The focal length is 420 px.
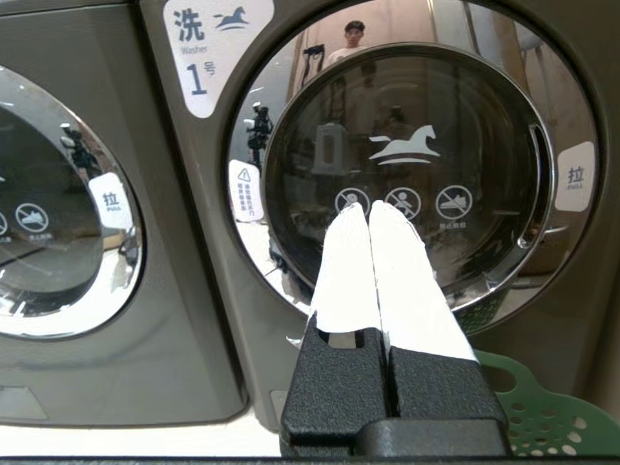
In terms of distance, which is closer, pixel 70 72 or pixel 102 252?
pixel 70 72

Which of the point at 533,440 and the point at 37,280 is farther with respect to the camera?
the point at 37,280

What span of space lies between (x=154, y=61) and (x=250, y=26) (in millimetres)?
192

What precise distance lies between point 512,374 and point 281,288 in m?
0.385

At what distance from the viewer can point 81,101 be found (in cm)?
63.8

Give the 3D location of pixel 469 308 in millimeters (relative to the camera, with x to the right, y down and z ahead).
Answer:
(256, 121, 661)

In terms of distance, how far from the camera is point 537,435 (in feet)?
2.049

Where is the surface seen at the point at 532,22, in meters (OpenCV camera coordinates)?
(0.266, -0.251, 0.488)

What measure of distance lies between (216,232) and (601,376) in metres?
0.755

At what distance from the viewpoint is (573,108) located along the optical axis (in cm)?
52.2

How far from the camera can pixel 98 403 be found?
3.141ft

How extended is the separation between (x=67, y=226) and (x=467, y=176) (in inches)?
26.19

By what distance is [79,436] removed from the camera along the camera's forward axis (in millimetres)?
1000

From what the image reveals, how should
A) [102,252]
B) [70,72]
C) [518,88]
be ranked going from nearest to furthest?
[518,88]
[70,72]
[102,252]

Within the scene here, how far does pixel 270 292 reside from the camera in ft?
2.396

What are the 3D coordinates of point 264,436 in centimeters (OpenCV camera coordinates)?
(-10.0, 45.0, 93.3)

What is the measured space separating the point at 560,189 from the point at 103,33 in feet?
2.194

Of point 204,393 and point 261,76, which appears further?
point 204,393

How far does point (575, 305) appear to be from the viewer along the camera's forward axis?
665mm

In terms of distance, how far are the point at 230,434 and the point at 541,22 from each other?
3.128ft

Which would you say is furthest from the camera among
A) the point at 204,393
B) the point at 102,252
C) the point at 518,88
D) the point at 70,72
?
the point at 204,393

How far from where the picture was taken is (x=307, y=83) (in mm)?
553

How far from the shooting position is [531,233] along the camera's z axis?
1.992 feet
